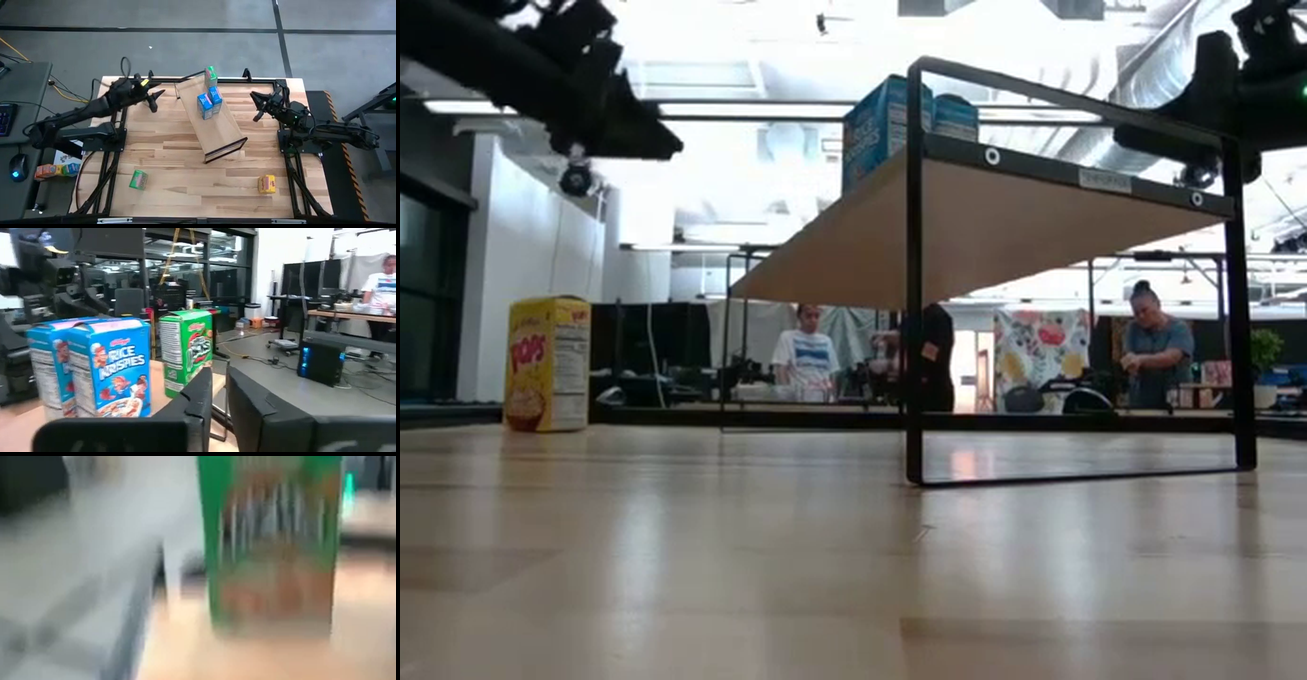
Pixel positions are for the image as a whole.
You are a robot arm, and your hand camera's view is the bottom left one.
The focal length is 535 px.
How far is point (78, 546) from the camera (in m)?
3.061
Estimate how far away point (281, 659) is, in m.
0.308
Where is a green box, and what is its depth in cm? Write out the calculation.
Position in the image: (271, 516)
Endpoints: (202, 511), (339, 511)
Size in pixels = 339 − 202 = 137 px
Physical size ≈ 7.2 cm
Depth = focal length × physical size ÷ size in pixels = 535 × 7.2 ÷ 137 = 28.1 cm
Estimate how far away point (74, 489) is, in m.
3.926
